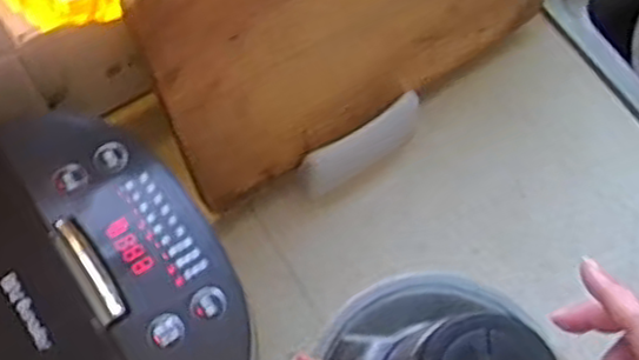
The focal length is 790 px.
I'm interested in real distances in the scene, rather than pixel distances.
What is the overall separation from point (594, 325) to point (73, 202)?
314mm

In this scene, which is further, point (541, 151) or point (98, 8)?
point (541, 151)

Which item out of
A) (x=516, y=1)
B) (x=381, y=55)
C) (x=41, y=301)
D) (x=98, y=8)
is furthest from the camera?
(x=516, y=1)

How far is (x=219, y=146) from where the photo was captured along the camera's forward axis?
24.92 inches

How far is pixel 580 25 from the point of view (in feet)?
2.69

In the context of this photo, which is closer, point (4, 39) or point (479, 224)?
point (4, 39)

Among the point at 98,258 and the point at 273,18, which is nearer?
the point at 98,258

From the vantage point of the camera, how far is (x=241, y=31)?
0.56 m

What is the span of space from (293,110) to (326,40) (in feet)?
0.22

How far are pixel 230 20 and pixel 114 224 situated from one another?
167 millimetres

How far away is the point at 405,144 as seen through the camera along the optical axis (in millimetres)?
741

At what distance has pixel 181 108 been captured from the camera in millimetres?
583

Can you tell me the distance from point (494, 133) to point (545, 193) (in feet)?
0.24

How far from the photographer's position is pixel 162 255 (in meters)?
0.48

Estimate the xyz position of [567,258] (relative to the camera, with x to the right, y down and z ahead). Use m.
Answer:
(0.225, 0.070, 0.740)

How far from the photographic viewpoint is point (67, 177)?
0.49 metres

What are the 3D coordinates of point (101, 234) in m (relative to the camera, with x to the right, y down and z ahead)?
(-0.134, 0.033, 0.483)

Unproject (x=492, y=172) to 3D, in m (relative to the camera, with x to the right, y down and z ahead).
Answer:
(0.162, -0.008, 0.753)

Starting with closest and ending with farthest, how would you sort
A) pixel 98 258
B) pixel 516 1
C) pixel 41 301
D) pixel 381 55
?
pixel 98 258, pixel 41 301, pixel 381 55, pixel 516 1

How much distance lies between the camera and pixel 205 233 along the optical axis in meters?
0.50

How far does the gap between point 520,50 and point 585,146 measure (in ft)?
0.40

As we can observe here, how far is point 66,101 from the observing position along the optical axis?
0.63 meters

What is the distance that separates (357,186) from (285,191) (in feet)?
0.22
